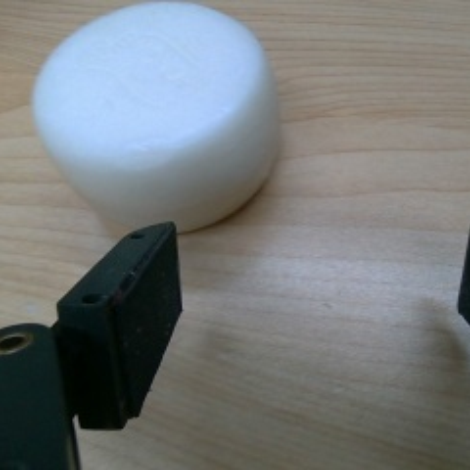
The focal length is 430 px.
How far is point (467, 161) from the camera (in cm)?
13.6
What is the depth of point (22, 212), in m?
0.135
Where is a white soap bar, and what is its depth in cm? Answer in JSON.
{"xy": [155, 96], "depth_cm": 10.5}
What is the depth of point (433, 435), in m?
0.100
